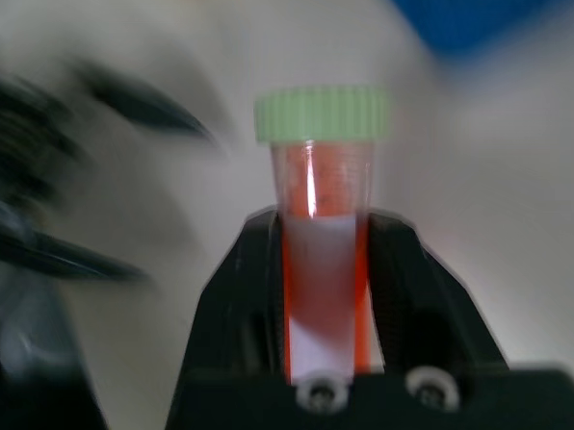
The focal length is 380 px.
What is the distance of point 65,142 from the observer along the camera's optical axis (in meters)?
0.19

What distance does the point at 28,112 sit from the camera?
170 mm

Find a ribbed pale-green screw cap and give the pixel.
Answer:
(320, 113)

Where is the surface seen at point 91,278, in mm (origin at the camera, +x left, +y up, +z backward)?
(76, -25, -149)

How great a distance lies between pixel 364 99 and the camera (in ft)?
0.29

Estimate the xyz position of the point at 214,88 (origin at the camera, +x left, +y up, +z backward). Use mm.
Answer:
(37, 65, -195)

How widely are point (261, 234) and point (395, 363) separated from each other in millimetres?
38

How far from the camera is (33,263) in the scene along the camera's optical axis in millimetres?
145

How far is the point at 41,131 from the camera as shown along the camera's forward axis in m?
0.18

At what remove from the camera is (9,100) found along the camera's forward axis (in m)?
0.16

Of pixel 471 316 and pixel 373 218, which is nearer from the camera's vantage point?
pixel 471 316

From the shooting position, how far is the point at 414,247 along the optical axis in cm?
7.7

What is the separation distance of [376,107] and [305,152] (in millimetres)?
21

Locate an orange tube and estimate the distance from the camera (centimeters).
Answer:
(318, 267), 9.2 centimeters

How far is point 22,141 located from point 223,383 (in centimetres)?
16.4

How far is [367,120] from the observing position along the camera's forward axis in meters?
0.09

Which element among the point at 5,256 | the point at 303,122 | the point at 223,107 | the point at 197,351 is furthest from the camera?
the point at 223,107

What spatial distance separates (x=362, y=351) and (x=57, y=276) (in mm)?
118

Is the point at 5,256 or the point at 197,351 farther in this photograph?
the point at 5,256
